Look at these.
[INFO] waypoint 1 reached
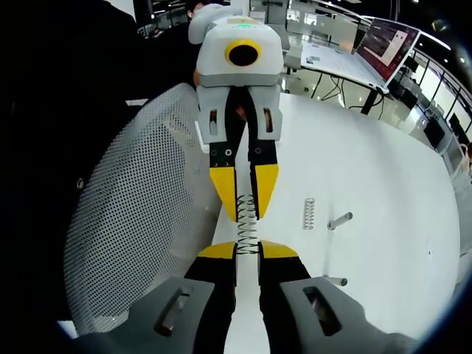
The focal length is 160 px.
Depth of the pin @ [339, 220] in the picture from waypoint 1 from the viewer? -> 194 mm
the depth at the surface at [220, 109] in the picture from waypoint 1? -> 133 mm
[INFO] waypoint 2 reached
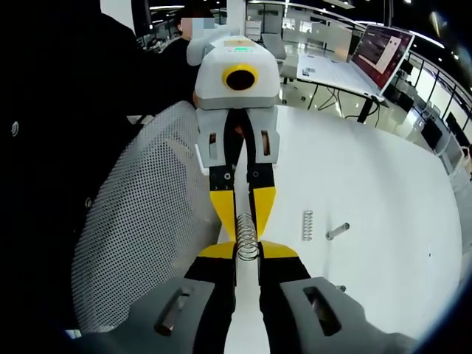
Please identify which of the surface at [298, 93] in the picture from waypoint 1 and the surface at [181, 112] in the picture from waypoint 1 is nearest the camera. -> The surface at [181, 112] in the picture from waypoint 1
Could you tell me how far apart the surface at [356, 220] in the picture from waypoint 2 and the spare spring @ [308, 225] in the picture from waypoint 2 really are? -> 113 mm
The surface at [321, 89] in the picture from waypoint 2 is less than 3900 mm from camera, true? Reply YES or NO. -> YES
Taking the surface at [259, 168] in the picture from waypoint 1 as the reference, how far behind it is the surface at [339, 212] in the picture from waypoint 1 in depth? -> 106 mm
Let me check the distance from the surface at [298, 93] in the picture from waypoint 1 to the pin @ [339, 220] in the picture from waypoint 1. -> 2011 mm
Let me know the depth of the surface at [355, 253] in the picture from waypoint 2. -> 202 mm
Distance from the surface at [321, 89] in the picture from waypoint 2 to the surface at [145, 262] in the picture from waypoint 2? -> 3017 mm
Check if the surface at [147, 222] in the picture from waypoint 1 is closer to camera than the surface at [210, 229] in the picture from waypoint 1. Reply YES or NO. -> YES
